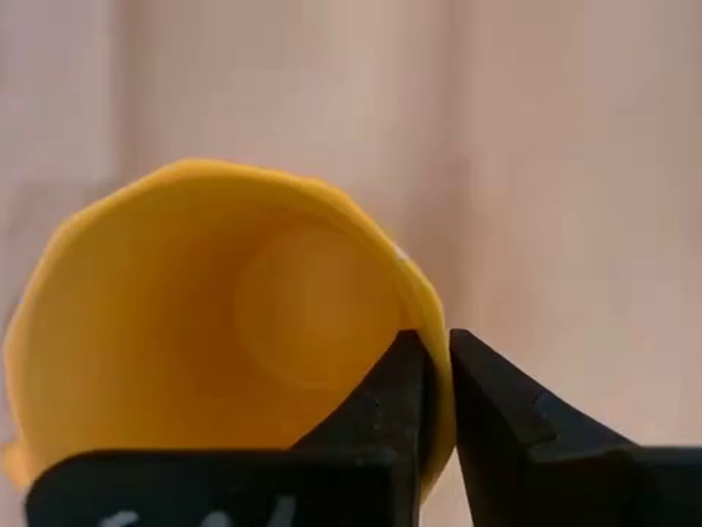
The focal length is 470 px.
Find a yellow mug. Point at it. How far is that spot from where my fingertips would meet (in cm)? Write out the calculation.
Where the fingertips would meet: at (441, 345), depth ≈ 10.9 cm
Yellow mug: at (224, 294), depth ≈ 14.7 cm
Ahead = object depth - fingertip depth = 14.7 - 10.9 = 3.8 cm
Right of the fingertips ≈ -6.4 cm
Down from the fingertips ≈ -0.9 cm
Straight-line distance = sqrt(ahead^2 + right^2 + down^2) = sqrt(3.8^2 + (-6.4)^2 + (-0.9)^2) = 7.5 cm
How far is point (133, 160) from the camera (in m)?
0.189
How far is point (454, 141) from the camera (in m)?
0.188
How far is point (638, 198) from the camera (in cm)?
18.9
